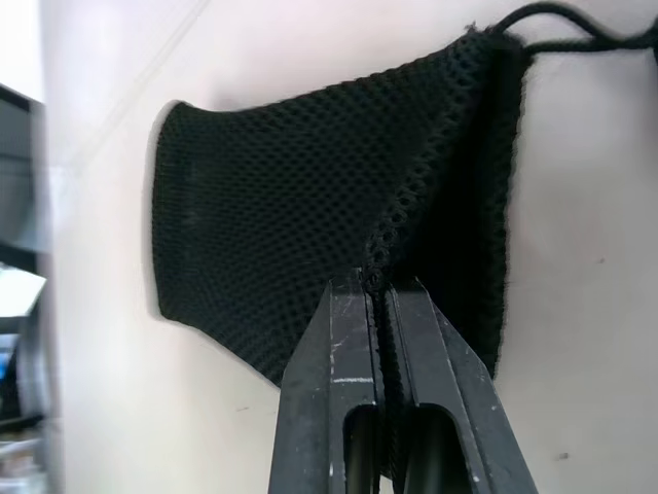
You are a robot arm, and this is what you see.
what is distance of the black drawstring pouch located at [307, 225] to the camera
Tell me briefly. 121 millimeters or so.
If I drew a straight line from pixel [406, 291] to the black drawstring pouch located at [307, 225], how long would it be? Tell me briefly. About 51 millimeters.
Measure how far pixel [428, 126] and pixel [376, 422] are from each other. Tell me briefly. About 65 millimeters.
